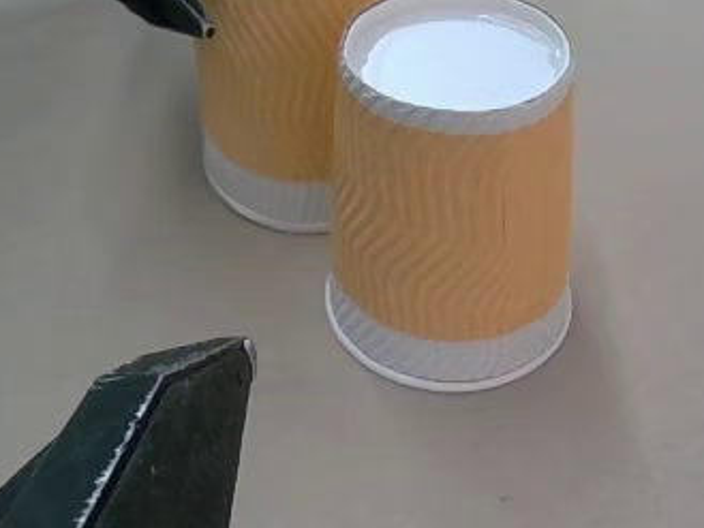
**Question:** Pixel (x=600, y=313) is how far from pixel (x=510, y=306)?
[a] 33 millimetres [b] 52 millimetres [c] 21 millimetres [d] 13 millimetres
**Answer:** [b]

**Question:** For this image, determine the depth of pixel (x=285, y=509).
[a] 210 millimetres [b] 988 millimetres [c] 456 millimetres
**Answer:** [a]

**Question:** How far off is pixel (x=510, y=306) from whoever took this picture?
[a] 343 millimetres [b] 129 millimetres [c] 210 millimetres
**Answer:** [c]

**Question:** distance camera pixel (x=677, y=202)
[a] 281 millimetres [b] 591 millimetres
**Answer:** [a]

**Question:** Quick one: depth of pixel (x=296, y=9)?
[a] 232 millimetres [b] 143 millimetres
**Answer:** [a]

**Question:** Range to pixel (x=407, y=355)?
[a] 225 millimetres [b] 82 millimetres [c] 372 millimetres [d] 136 millimetres
**Answer:** [a]

**Question:** Where along the depth axis is pixel (x=681, y=315), counting from the camera?
[a] 614 millimetres [b] 246 millimetres [c] 389 millimetres [d] 969 millimetres
**Answer:** [b]

